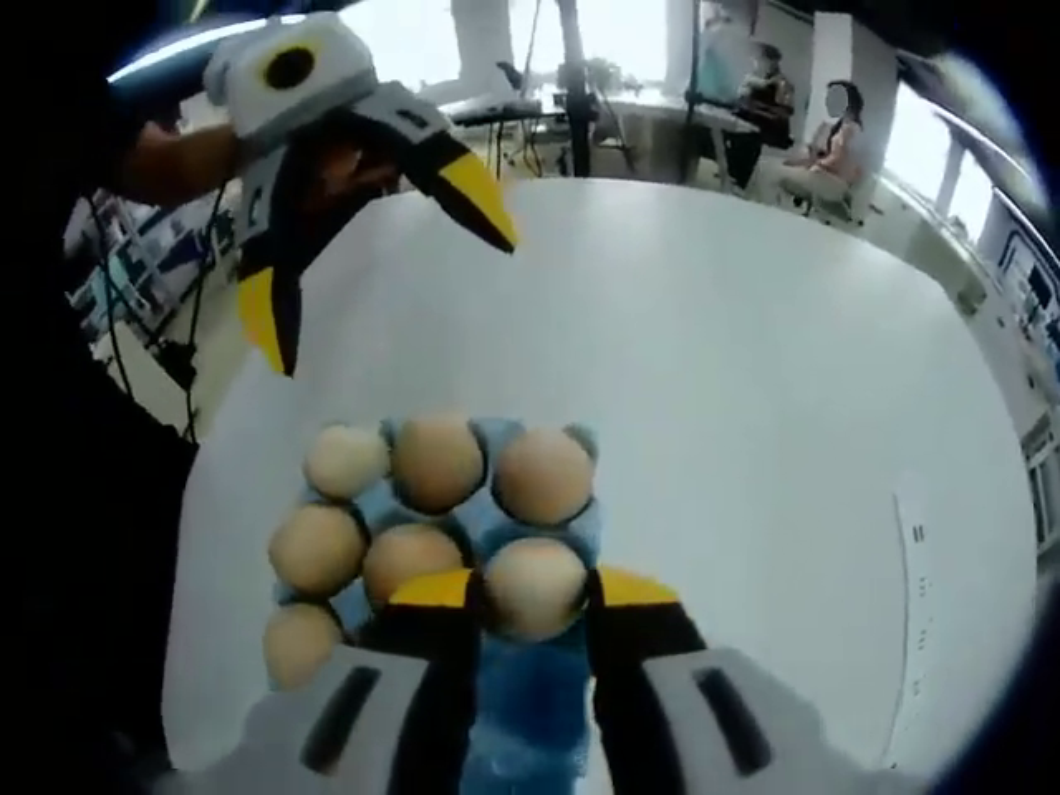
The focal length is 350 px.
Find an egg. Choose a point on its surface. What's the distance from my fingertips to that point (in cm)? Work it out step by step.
Where the fingertips would meet: at (563, 549), depth: about 12.8 cm
Egg: at (542, 481), depth: about 12.9 cm
Forward = object depth - fingertip depth = 12.9 - 12.8 = 0.1 cm
Right of the fingertips: about -0.8 cm
Down from the fingertips: about -2.8 cm
Total distance = sqrt(forward^2 + right^2 + down^2) = sqrt(0.1^2 + (-0.8)^2 + (-2.8)^2) = 2.9 cm
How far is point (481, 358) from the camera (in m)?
0.227
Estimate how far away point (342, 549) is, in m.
0.118
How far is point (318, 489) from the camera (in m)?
0.136
